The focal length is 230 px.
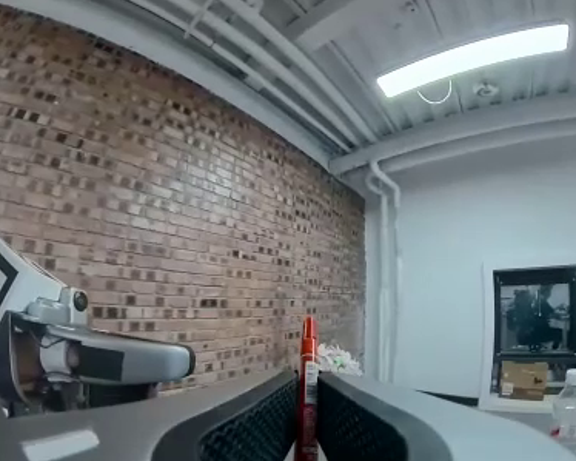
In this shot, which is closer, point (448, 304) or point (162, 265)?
point (162, 265)

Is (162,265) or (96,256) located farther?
(162,265)

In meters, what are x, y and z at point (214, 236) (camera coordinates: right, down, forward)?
(-0.425, 0.031, 1.335)

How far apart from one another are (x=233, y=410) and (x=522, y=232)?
8.552 ft

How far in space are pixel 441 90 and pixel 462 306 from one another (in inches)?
81.50

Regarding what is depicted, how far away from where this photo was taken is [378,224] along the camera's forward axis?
2.706 meters

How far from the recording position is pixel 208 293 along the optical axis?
48.80 inches

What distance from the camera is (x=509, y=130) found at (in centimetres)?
139.7

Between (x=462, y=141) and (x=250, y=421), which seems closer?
(x=250, y=421)

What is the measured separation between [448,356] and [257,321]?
1.862m

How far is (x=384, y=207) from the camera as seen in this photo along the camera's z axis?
2426 mm

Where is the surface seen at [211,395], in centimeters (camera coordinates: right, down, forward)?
(-2.7, 5.6, 6.7)

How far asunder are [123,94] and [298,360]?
81.04 inches

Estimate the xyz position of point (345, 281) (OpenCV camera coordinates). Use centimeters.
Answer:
(59.1, 51.7, 228.7)

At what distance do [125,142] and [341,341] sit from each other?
228.1 centimetres

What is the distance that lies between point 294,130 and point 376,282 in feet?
6.086

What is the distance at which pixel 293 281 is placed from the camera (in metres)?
1.741

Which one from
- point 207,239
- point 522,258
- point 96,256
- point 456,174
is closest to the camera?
point 96,256

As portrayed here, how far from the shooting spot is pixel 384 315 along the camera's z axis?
6.973 feet

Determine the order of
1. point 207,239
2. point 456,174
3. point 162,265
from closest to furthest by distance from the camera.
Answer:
point 162,265, point 207,239, point 456,174

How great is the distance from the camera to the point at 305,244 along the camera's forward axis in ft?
6.279

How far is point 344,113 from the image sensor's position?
1.964 meters

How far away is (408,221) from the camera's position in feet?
7.702
